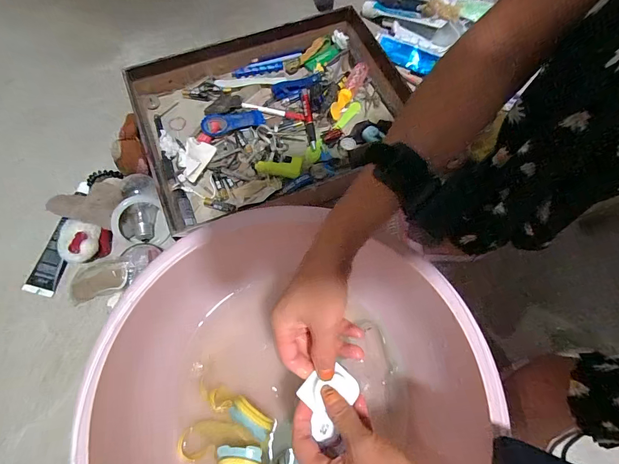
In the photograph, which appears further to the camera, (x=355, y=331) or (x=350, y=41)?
(x=350, y=41)

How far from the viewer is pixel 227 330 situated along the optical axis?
441 millimetres

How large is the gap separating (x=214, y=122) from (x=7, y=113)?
40.7 cm

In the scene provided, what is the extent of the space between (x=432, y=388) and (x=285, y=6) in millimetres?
879

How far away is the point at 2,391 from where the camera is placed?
1.351 ft

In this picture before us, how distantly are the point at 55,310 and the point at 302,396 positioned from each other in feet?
1.236

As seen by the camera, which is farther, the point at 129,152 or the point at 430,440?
the point at 129,152

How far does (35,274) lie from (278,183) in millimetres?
372

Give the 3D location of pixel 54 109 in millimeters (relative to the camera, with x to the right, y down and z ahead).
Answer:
(-460, -221, 576)

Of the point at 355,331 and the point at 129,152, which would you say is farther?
the point at 129,152

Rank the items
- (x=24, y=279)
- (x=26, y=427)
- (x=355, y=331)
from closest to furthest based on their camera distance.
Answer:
(x=355, y=331) → (x=26, y=427) → (x=24, y=279)

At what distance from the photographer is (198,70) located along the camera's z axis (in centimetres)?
58.4

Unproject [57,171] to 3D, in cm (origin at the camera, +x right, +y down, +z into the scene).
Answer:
(-42.2, -10.1, 53.5)

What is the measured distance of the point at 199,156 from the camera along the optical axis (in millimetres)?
528

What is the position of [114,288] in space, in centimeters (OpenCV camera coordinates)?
(-25.3, 7.2, 41.9)

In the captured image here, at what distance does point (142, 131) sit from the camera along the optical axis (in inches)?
19.49

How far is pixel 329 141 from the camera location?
1.847 feet

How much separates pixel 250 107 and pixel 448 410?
1.726 feet

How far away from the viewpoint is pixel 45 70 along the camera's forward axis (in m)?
0.598

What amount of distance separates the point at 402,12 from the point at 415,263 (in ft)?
1.891

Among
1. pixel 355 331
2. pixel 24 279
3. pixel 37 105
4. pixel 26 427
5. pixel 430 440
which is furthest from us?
pixel 37 105

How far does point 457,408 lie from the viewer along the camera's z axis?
337mm

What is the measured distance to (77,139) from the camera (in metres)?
0.578
